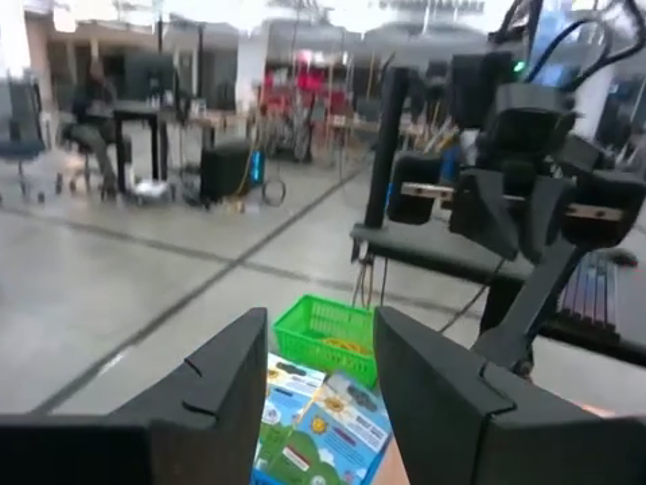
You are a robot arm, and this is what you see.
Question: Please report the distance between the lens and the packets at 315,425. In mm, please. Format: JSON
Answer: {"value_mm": 373}

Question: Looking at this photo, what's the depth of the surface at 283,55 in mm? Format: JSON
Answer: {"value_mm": 5018}

